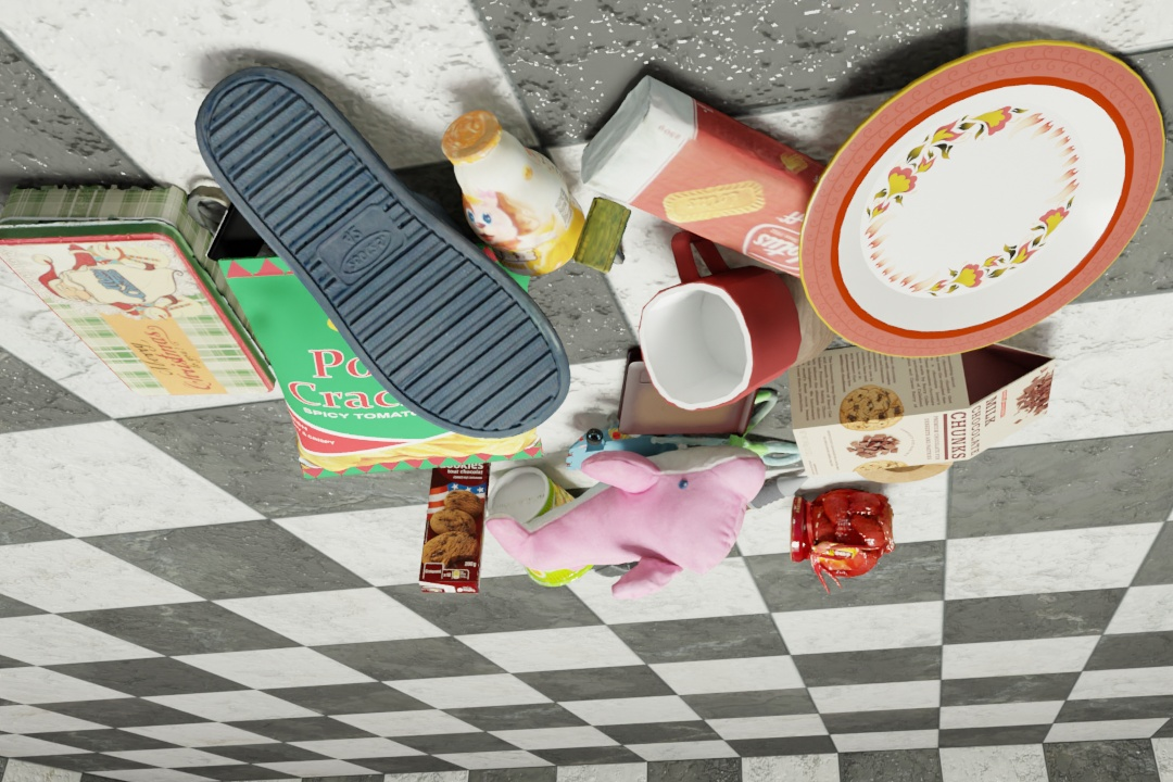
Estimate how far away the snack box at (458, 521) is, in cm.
93.4
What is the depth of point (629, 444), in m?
0.91
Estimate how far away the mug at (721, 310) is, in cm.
67.9
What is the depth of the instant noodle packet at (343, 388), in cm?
74.4
